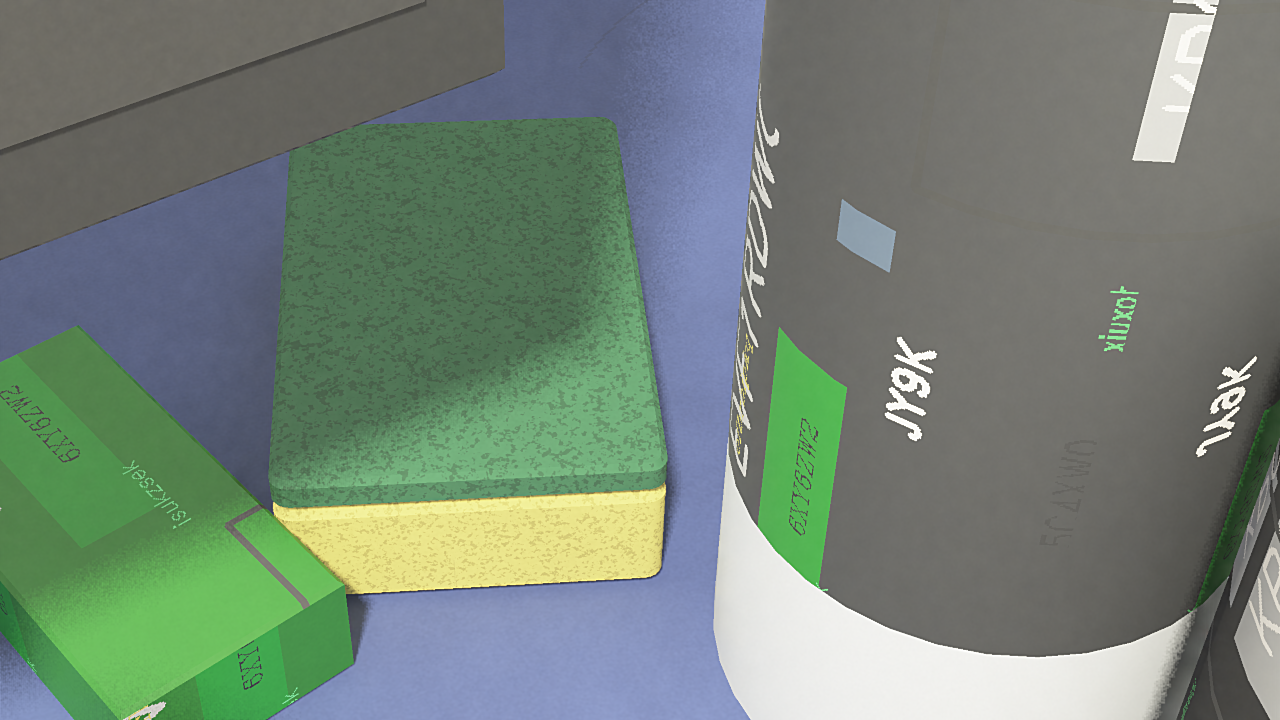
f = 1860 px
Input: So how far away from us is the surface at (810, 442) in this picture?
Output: approx. 23.9 cm
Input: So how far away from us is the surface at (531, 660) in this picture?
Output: approx. 29.3 cm
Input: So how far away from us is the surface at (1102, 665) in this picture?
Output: approx. 24.9 cm
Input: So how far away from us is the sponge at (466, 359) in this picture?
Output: approx. 30.3 cm
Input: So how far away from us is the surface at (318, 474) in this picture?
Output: approx. 28.3 cm
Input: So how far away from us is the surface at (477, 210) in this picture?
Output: approx. 33.2 cm
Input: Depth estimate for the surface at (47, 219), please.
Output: approx. 16.2 cm
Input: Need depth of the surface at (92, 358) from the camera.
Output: approx. 31.1 cm
